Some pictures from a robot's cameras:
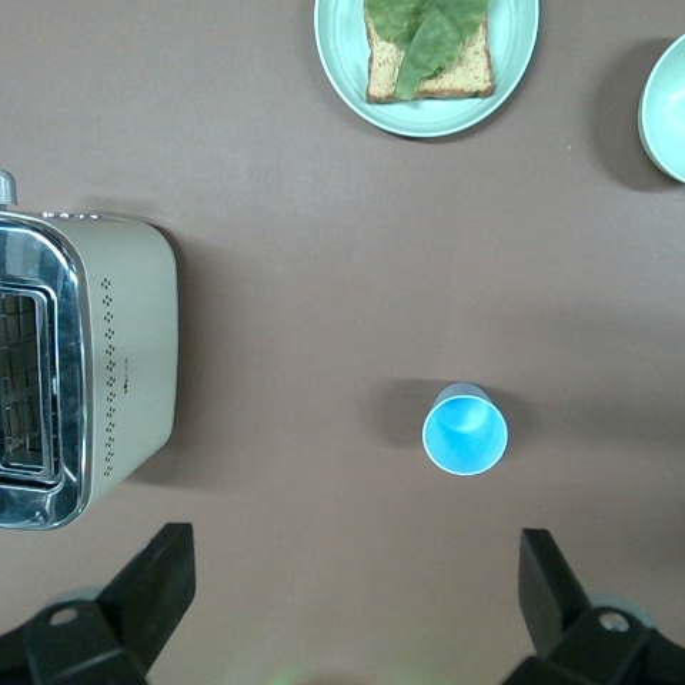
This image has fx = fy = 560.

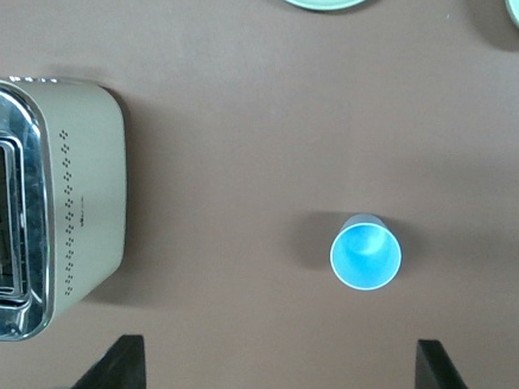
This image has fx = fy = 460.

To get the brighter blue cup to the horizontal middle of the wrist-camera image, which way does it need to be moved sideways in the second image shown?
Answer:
Left.
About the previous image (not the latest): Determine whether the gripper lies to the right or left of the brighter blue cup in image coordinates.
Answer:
Left.
